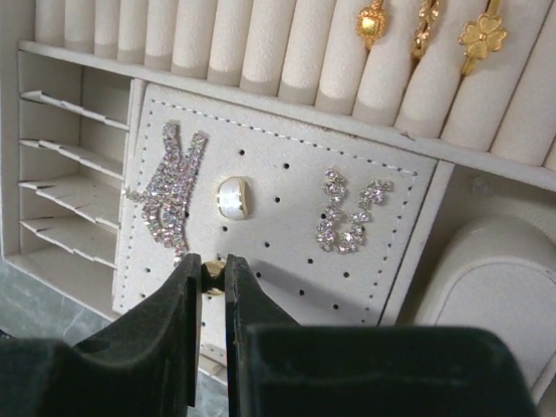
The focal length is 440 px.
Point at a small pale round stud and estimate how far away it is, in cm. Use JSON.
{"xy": [233, 200], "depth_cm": 14.7}
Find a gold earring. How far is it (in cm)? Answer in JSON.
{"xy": [428, 23], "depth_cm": 11.6}
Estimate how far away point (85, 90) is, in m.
0.213
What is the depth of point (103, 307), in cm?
18.8
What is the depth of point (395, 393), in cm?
3.1
